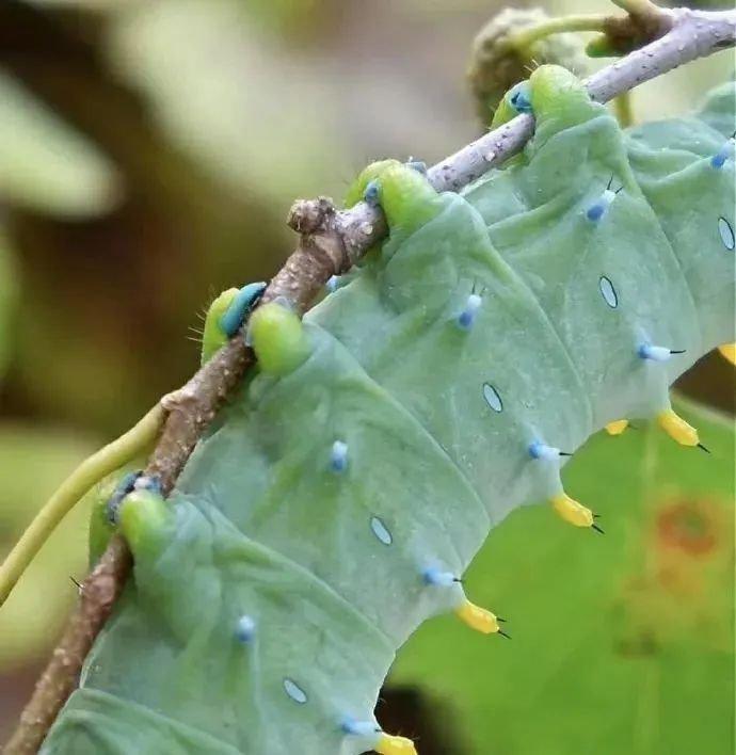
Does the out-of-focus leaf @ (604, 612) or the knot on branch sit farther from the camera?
The out-of-focus leaf

